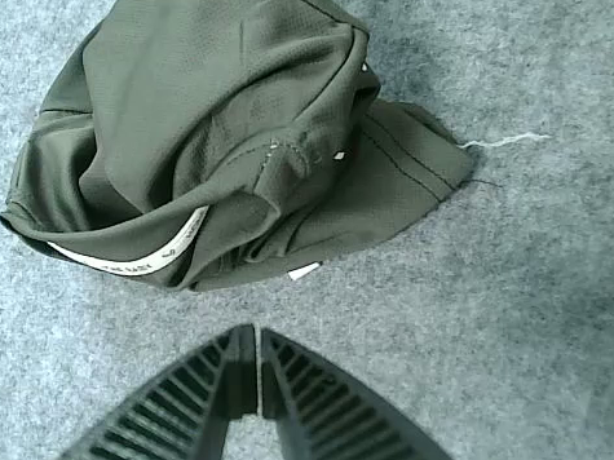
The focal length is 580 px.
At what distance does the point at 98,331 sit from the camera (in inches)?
10.68

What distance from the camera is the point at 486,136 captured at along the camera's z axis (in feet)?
0.743

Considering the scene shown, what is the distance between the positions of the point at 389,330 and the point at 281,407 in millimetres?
121

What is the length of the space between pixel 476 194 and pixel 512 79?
46mm

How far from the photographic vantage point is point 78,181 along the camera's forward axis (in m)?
0.243

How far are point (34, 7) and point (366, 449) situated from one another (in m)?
0.331

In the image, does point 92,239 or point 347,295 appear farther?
point 347,295

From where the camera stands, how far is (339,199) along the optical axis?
0.740 feet

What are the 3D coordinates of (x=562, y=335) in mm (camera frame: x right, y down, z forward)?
(88, 36, 204)

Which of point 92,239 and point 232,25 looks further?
point 92,239

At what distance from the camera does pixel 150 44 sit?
0.639 feet

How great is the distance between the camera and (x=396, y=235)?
0.231 m

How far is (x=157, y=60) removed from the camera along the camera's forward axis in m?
0.192

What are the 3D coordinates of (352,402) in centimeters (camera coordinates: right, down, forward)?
(0.8, 3.1, 10.4)

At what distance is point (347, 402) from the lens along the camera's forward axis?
104 millimetres

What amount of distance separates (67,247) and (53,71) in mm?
148

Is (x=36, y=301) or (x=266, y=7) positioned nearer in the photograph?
(x=266, y=7)
